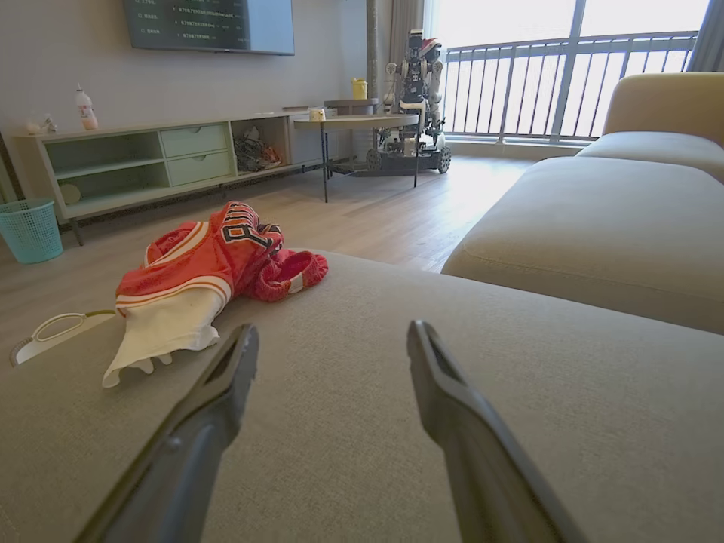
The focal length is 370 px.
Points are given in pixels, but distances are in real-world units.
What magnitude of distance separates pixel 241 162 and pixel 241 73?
0.652 metres

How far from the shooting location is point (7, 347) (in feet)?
3.260

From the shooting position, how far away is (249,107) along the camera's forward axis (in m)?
2.665

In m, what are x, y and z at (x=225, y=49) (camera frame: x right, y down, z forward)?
(-0.886, -1.446, 2.353)

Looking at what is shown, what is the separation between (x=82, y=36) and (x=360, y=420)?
247.8 cm

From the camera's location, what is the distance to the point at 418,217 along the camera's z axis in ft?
6.347

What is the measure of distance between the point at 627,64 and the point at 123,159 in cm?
345.0

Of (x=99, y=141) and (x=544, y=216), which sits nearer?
(x=544, y=216)

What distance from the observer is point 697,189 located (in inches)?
36.19

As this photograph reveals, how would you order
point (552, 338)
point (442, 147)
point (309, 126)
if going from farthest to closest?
point (442, 147) → point (309, 126) → point (552, 338)

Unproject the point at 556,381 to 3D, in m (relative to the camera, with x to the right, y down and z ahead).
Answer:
(0.143, 0.082, 0.293)

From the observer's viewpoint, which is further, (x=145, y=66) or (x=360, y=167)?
(x=360, y=167)

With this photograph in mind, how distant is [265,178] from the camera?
9.358 feet

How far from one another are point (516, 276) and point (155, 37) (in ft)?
7.832

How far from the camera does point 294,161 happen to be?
2.651 metres

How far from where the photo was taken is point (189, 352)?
0.333 metres

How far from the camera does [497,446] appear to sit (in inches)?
2.66

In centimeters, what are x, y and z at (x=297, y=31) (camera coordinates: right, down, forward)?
(-49.5, -185.6, 284.8)

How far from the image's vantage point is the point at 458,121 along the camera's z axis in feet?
12.026

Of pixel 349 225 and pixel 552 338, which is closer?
pixel 552 338

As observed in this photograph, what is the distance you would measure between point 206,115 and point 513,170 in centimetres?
222.2

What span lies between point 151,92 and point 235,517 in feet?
8.342

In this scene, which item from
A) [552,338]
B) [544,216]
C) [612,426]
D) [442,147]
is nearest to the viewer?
[612,426]
